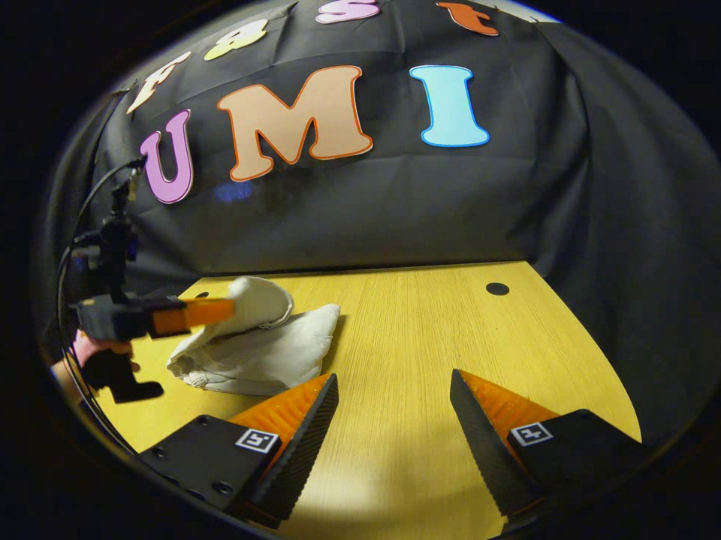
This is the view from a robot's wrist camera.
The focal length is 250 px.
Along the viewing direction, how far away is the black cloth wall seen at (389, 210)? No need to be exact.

57 centimeters

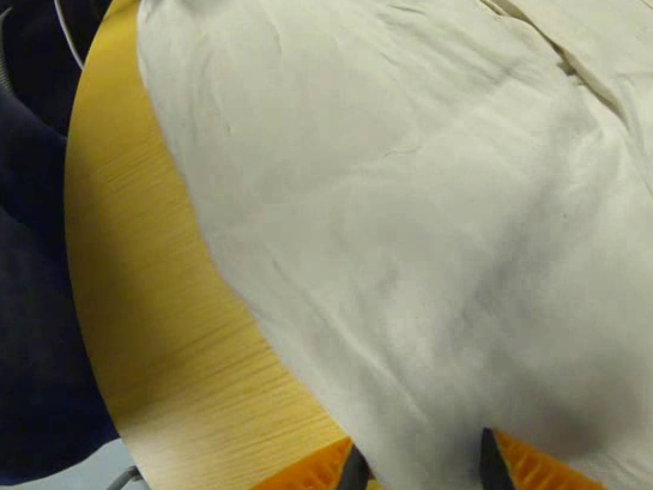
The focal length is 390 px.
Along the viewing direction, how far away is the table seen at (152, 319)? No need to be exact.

17 centimeters

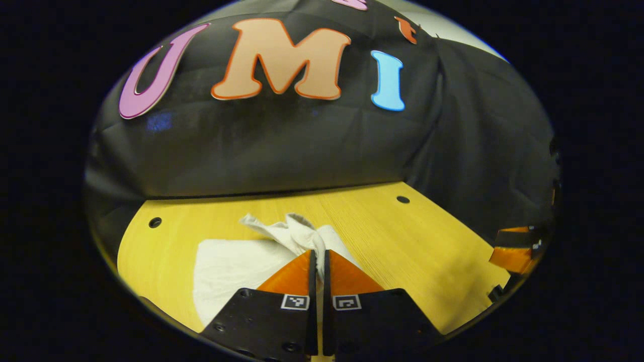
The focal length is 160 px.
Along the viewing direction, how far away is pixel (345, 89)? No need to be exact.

34 centimeters

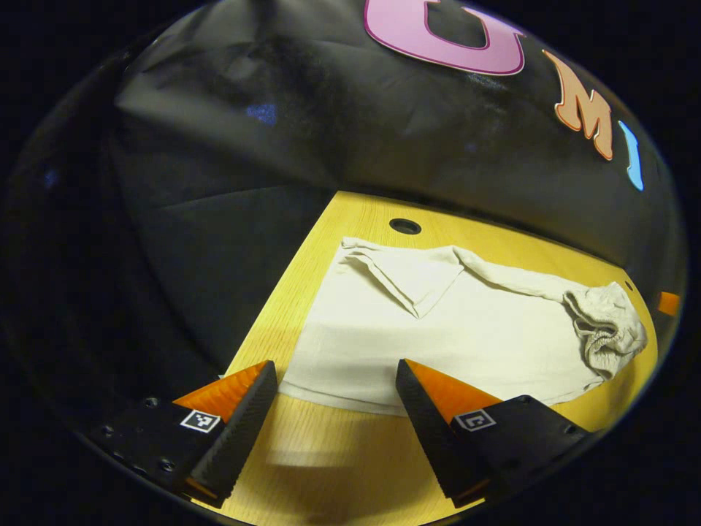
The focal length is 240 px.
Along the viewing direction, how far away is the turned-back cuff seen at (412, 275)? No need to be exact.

25 centimeters

